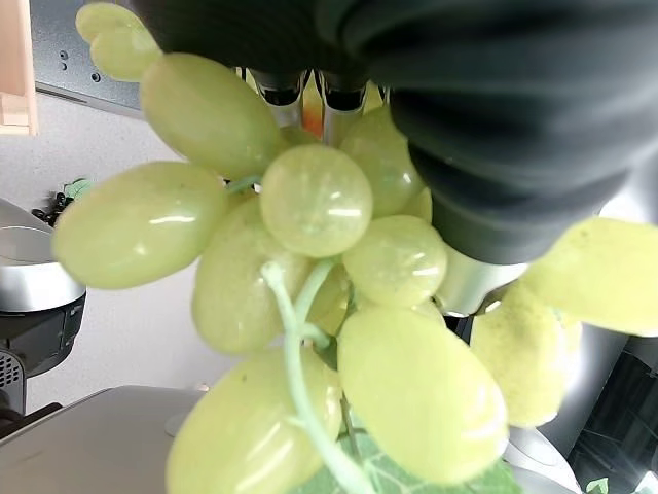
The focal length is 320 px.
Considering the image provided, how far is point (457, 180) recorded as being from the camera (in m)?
0.066

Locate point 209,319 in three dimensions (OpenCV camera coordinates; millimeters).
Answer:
(-33, 14, 83)

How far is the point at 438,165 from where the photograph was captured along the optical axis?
0.220ft

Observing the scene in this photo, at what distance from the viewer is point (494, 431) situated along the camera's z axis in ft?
0.249

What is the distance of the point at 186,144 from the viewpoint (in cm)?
8.0

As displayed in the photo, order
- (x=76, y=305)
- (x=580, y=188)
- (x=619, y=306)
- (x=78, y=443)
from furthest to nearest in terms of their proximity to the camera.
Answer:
(x=76, y=305) > (x=78, y=443) > (x=619, y=306) > (x=580, y=188)

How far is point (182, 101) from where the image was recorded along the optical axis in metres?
0.074

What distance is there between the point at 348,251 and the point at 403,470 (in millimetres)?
59

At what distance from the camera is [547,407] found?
10.8cm

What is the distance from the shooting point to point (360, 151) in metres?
0.090

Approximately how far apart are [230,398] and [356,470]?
3.6 centimetres

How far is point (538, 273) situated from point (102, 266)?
119 millimetres

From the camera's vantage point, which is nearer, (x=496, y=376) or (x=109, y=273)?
(x=109, y=273)

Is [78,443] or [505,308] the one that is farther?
[78,443]

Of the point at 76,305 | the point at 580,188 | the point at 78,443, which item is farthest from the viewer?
the point at 76,305

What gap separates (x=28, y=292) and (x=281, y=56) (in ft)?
1.164

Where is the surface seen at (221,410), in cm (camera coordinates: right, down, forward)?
(-2.9, 3.7, 8.3)

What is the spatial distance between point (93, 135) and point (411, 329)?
1.100 meters

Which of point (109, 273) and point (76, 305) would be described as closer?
point (109, 273)

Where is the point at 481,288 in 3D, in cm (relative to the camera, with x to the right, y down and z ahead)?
(4.1, 0.6, 9.0)

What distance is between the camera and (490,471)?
0.329 ft

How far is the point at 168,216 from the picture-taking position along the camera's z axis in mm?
76

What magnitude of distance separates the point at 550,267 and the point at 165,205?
10.8cm
